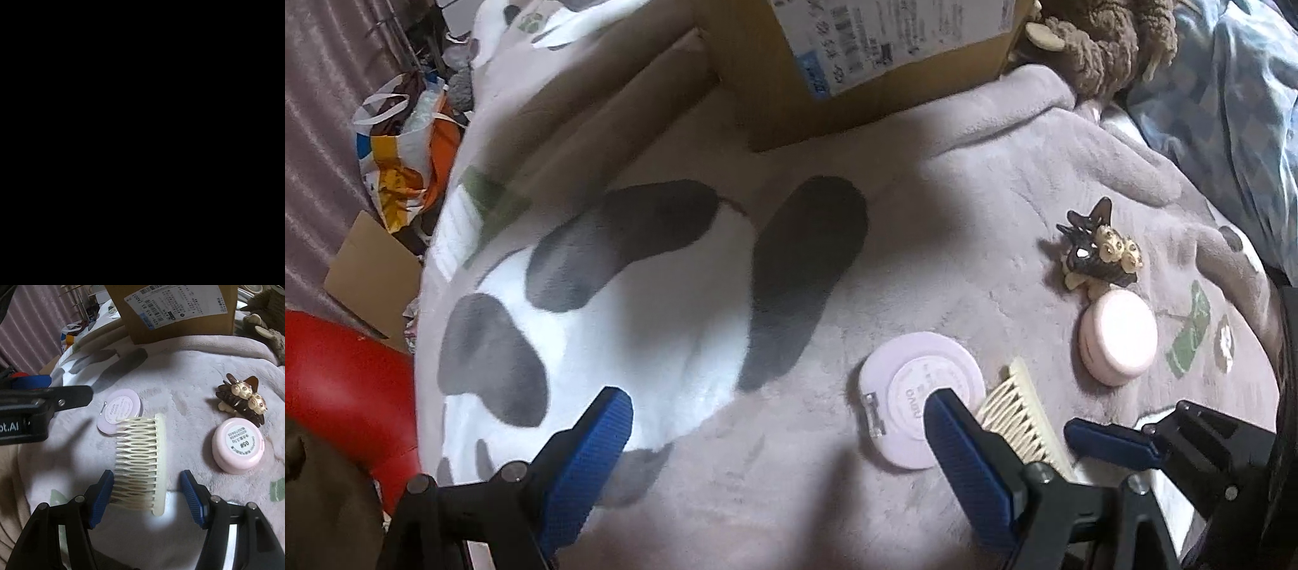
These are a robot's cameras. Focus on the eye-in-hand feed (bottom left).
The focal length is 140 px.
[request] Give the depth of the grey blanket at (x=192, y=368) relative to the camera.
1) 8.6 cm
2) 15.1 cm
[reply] 2
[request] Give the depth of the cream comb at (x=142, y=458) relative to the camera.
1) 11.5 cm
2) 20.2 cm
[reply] 1
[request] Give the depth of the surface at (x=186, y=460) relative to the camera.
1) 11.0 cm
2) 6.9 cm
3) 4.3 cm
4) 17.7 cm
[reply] 1
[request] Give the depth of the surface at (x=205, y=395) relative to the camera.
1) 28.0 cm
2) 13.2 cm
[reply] 2
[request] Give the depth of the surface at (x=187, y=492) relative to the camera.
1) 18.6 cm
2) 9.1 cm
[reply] 2
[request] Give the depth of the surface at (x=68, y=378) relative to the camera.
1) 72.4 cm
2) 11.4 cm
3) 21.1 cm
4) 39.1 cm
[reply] 3
